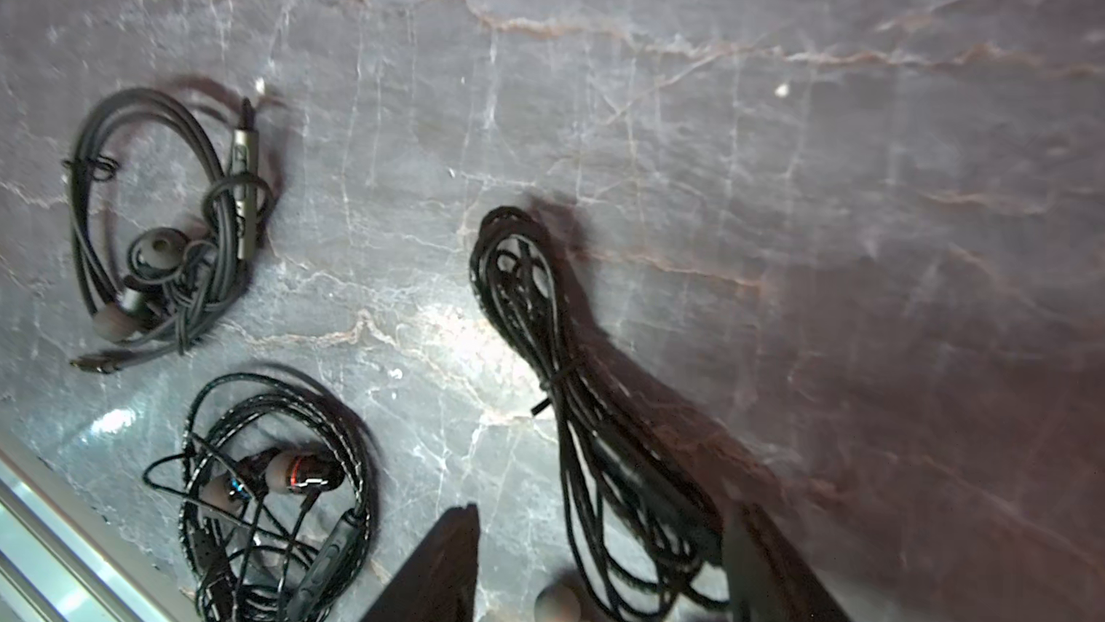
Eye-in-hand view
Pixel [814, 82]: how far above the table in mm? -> 0 mm
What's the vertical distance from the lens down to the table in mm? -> 119 mm
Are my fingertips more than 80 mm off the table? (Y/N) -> N
